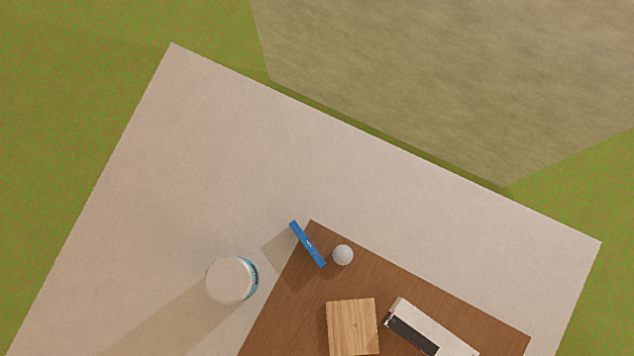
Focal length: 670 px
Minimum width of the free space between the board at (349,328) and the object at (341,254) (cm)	5
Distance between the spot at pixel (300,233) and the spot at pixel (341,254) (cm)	7
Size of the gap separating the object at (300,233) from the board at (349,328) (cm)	5
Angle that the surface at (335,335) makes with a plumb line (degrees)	90
